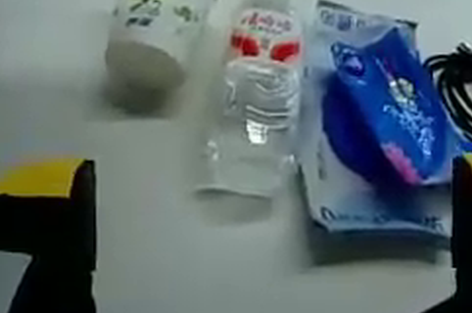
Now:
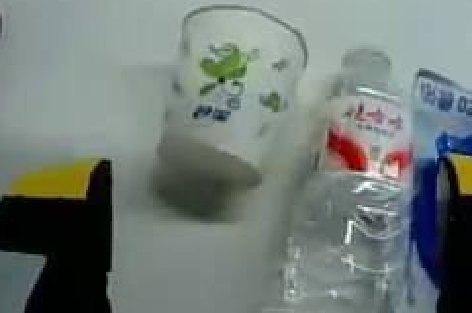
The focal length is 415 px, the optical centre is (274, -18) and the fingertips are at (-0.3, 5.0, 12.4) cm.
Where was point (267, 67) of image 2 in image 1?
out of view
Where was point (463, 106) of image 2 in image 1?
[361, 26]
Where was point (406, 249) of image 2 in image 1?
[316, 136]
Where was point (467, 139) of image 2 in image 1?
[363, 49]
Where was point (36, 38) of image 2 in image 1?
[9, 2]
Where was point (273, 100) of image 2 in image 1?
[184, 12]
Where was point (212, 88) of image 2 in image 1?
[138, 6]
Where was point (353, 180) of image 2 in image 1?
[253, 69]
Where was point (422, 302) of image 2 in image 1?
[332, 177]
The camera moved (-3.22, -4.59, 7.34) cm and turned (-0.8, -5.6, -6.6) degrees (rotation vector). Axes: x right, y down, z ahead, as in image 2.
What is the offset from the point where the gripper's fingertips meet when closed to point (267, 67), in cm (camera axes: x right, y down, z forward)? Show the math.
Match in image 1: out of view, so can't triangulate
Estimated depth ≈ 19.7 cm
Right of the camera = (x - centre x) × depth / focal length = (267 - 274) × 19.7 / 415 = -0.3 cm
Down from the camera = (y - centre y) × depth / focal length = (67 - (-18)) × 19.7 / 415 = 4.0 cm
From the fingertips = (right, down, depth) - fingertips = (-0.3, 4.0, 19.7) - (-0.3, 5.0, 12.4) = (0.0, -1.0, 7.3) cm
Is that point where the fingertips would close? no
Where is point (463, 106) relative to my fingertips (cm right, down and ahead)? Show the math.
Match in image 1: (361, 26)
Lens distortion: too large to triangulate
Estimated depth ≈ 26.6 cm
Right of the camera ≈ 13.5 cm
Down from the camera ≈ 8.9 cm
From the fingertips = (right, down, depth) - fingertips = (13.5, 8.9, 26.6) - (-0.3, 5.0, 12.4) = (13.8, 3.9, 14.2) cm
Is that point where the fingertips would close? no
